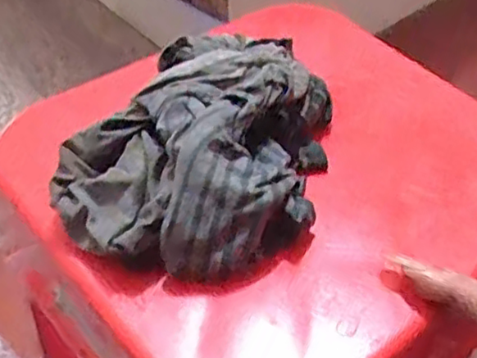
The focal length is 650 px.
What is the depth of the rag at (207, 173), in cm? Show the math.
Edge pixels: (58, 159), (327, 157)
Real size: about 16.7 cm
Size in pixels = sqrt((327 - 58)^2 + (159 - 157)^2) = 269 px
Depth = focal length * real size / size in pixels = 650 * 16.7 / 269 = 40.4 cm
